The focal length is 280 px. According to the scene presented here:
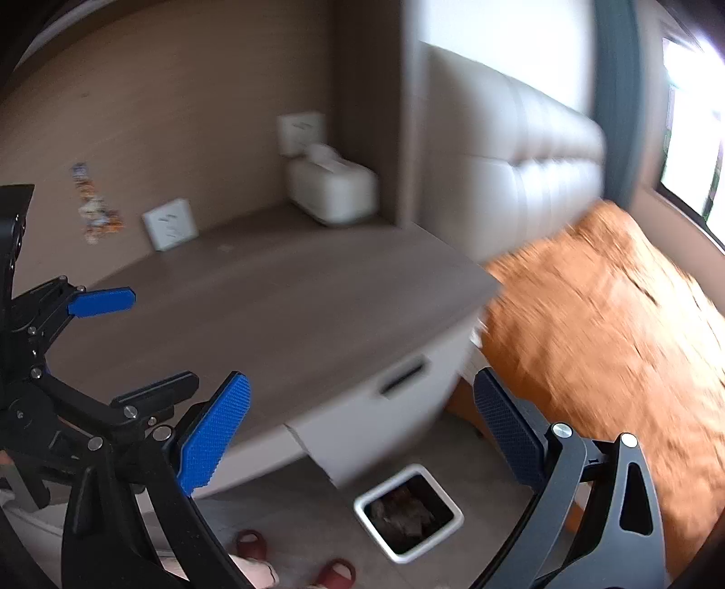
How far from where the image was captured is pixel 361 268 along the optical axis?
381 millimetres

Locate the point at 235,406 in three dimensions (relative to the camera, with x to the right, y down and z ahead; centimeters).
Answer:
(-4.9, 4.2, 9.5)

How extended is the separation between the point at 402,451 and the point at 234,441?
2.350 feet

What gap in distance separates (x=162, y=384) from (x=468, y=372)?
2.253 feet

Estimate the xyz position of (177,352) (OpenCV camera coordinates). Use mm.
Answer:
(-217, 65, 272)

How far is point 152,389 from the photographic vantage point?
100mm

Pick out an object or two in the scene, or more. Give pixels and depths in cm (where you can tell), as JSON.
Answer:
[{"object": "orange duvet", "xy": [603, 317]}, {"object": "white square trash bin", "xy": [409, 512], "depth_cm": 66.5}, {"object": "white tissue box", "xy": [333, 186], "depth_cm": 41.6}]

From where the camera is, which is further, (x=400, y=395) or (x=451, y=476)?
(x=451, y=476)

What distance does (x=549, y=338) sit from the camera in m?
0.592

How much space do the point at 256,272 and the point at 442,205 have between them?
0.456 metres

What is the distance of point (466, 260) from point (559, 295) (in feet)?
1.803

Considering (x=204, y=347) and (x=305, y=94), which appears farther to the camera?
(x=305, y=94)

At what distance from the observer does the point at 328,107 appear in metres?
0.471

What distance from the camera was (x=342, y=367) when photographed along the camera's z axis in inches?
10.46

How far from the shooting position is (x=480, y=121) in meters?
0.495

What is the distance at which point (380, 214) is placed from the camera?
1.611 ft

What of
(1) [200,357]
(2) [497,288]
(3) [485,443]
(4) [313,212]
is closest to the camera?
(1) [200,357]

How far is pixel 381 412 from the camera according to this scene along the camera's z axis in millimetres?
401
